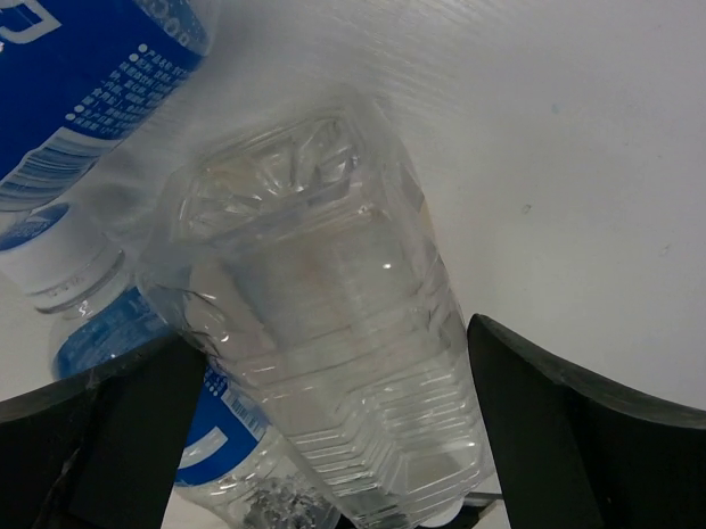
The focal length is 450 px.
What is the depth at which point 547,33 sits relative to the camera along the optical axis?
6.28 inches

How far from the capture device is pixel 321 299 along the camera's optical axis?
0.451 feet

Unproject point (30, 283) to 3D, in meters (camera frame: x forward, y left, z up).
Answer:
(0.136, 0.099, -0.006)

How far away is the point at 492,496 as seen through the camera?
37.0 centimetres

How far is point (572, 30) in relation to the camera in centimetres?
16.0

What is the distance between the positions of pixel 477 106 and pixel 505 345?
0.101 meters

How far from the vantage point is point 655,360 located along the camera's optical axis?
295 mm

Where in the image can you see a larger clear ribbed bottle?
[328, 366]

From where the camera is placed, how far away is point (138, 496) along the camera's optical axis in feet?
0.327

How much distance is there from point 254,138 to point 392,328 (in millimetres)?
84

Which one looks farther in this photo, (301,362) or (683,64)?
(683,64)

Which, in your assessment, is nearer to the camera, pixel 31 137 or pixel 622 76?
pixel 31 137

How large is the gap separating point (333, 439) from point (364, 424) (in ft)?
0.040

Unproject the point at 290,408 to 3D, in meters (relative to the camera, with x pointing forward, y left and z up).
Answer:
(0.148, 0.020, -0.048)

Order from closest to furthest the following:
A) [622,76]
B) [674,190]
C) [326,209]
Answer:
[326,209] < [622,76] < [674,190]

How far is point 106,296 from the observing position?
148 mm

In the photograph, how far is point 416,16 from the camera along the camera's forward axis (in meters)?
0.150
